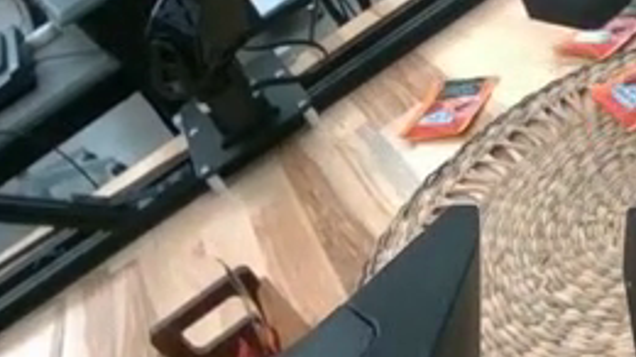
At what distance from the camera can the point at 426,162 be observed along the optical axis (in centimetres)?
60.7

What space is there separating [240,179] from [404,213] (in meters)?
0.242

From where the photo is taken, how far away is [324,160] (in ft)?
2.318

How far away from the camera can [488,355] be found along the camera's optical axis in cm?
42.2

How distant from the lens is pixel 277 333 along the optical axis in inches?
19.45

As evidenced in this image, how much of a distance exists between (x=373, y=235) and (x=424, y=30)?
0.294 m

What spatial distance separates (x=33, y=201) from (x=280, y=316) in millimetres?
342

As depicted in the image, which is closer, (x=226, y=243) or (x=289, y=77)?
(x=226, y=243)

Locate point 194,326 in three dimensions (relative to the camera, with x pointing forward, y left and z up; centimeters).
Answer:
(55.5, 7.6, -9.5)

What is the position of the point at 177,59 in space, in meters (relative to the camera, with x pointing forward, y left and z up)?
(0.748, 0.122, 0.108)

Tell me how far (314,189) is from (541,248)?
0.258 m

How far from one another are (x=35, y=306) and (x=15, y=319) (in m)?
0.021

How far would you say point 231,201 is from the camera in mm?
745

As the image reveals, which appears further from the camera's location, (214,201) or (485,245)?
(214,201)

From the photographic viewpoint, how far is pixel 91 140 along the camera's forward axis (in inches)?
45.41

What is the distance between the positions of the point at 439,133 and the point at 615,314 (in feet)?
0.889

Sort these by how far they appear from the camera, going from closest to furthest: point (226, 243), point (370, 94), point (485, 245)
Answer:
point (485, 245) < point (226, 243) < point (370, 94)

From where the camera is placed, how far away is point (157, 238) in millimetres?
772

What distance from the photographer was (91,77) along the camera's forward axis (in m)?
1.107

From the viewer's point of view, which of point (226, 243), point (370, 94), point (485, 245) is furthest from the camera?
point (370, 94)

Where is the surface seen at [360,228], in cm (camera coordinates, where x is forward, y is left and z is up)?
(59.1, -3.3, -3.6)

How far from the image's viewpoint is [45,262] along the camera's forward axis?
817mm
